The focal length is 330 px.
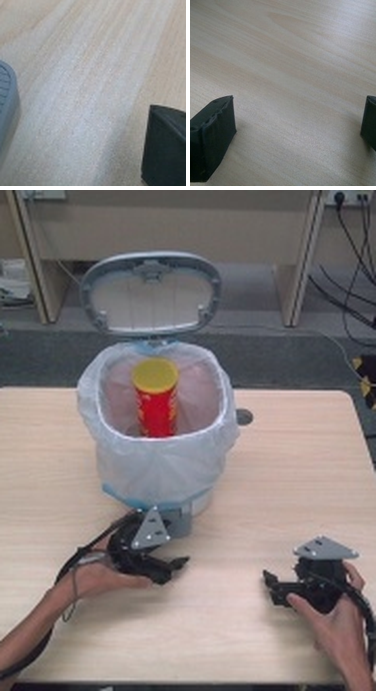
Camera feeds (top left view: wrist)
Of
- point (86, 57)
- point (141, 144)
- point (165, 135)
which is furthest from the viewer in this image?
point (86, 57)

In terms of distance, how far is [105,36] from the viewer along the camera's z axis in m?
0.149

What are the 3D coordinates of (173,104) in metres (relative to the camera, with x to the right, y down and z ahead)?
(0.028, 0.004, 0.129)

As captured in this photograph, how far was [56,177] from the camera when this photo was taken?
0.110 meters

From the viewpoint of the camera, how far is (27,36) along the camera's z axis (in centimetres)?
14.8

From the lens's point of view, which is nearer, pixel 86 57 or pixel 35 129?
pixel 35 129

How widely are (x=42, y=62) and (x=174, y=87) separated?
2.09 inches

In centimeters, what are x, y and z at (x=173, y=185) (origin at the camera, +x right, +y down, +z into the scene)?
(1.9, 2.2, 8.4)

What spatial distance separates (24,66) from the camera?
0.137 metres

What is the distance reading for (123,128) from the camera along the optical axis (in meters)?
0.123

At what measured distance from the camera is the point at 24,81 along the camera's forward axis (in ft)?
0.436

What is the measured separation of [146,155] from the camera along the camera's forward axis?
0.312ft

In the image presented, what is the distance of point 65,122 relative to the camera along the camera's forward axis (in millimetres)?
123

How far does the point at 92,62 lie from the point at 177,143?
6.6 cm

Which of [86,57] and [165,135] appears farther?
[86,57]

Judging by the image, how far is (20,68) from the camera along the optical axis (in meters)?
0.137

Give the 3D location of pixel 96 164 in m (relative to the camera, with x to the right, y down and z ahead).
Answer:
(0.001, 0.024, 0.114)

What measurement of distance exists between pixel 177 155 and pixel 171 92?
2.10 inches

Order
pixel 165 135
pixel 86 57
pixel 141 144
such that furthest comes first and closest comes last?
pixel 86 57 > pixel 141 144 > pixel 165 135

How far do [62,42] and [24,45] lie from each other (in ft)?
0.055

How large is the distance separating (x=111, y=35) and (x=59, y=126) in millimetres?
51

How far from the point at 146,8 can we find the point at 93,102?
0.188 feet

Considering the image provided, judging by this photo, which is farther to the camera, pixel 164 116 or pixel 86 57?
pixel 86 57
